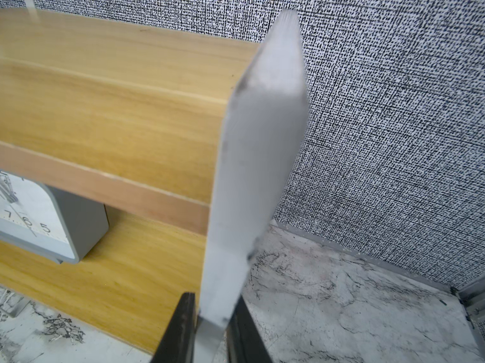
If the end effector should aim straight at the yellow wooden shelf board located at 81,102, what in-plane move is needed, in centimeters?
6.1 cm to the left and 7.5 cm up, then it's aligned.

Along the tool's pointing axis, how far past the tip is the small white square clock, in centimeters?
Roughly 10.1 cm.

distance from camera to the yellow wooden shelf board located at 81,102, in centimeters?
That's 9.9 cm.

